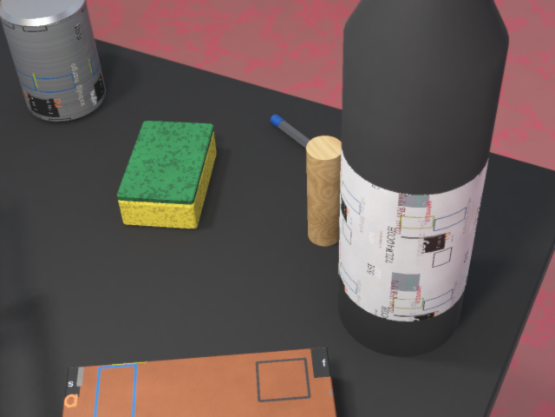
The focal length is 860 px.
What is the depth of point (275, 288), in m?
0.642
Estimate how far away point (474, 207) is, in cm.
51.6
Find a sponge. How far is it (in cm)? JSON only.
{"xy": [167, 175], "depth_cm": 68.5}
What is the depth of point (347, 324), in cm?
60.6
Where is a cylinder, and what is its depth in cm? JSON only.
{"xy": [323, 189], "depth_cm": 62.7}
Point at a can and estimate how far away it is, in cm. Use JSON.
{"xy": [55, 56], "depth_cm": 73.8}
